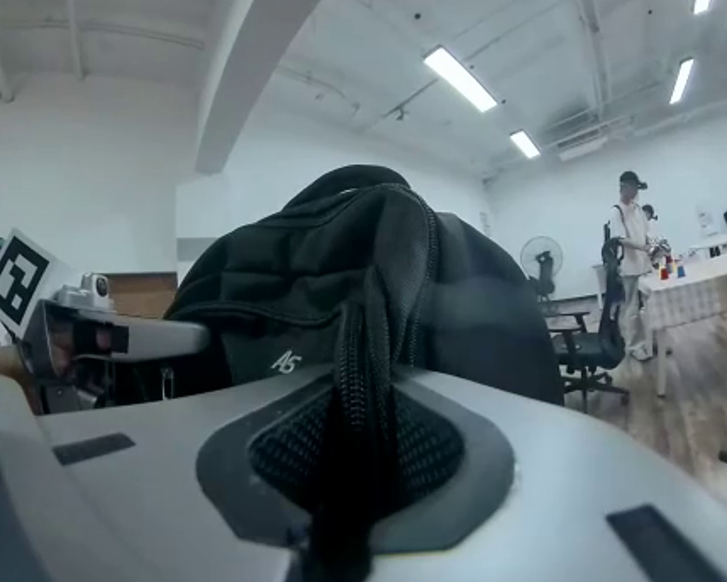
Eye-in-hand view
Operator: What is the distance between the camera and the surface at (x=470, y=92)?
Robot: ~78.0 inches
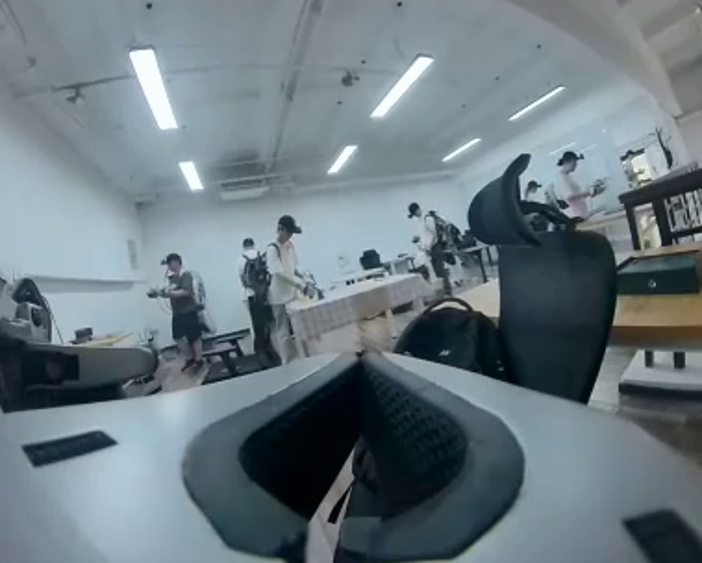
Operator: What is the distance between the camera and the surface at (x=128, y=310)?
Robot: ~168.3 inches
